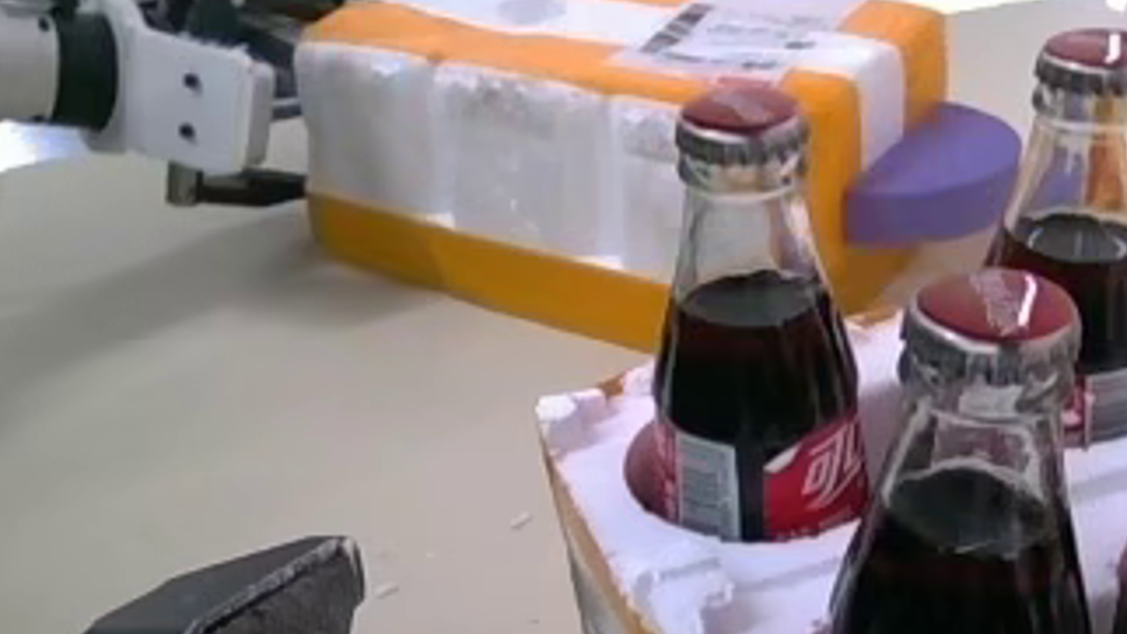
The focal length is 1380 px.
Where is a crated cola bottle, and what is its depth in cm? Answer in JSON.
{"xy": [747, 457], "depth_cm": 30.6}
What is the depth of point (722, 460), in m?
0.307
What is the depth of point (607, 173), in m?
0.531
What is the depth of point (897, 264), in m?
0.582
